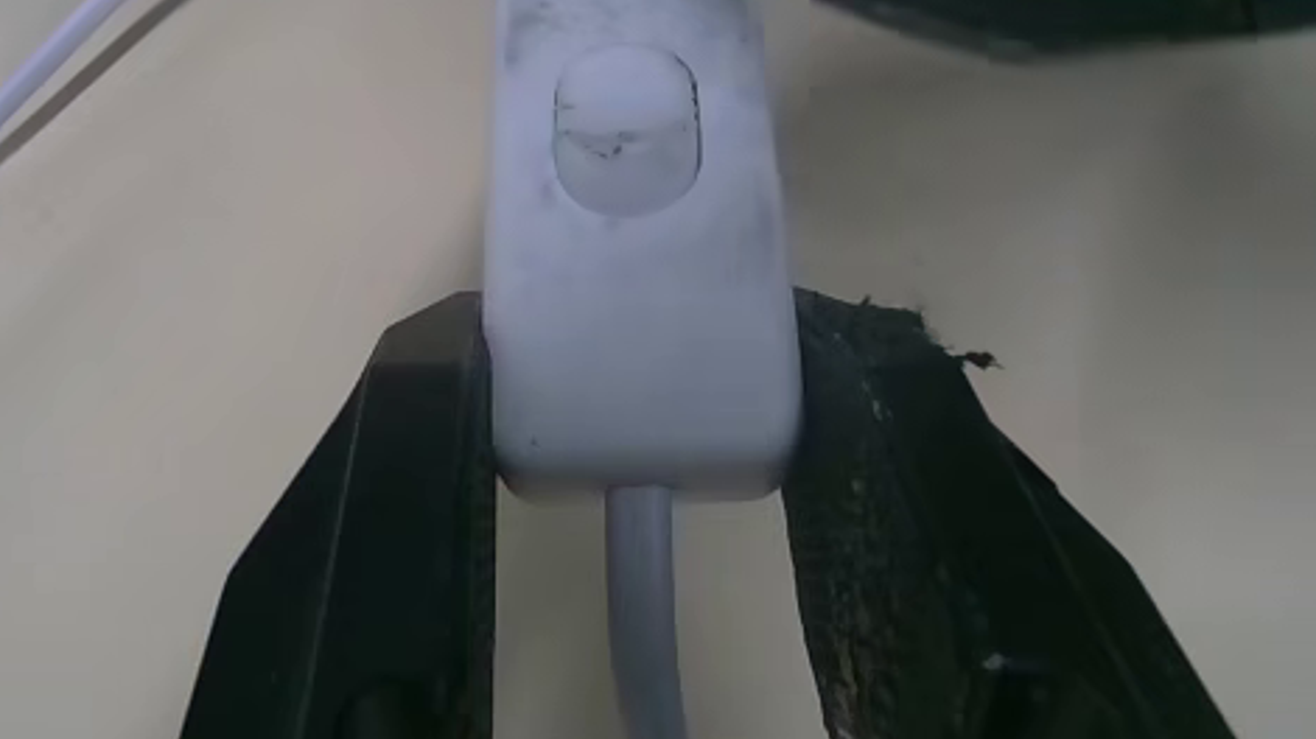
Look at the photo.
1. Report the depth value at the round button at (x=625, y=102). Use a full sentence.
In this image, the depth of the round button at (x=625, y=102) is roughly 8.8 centimeters.
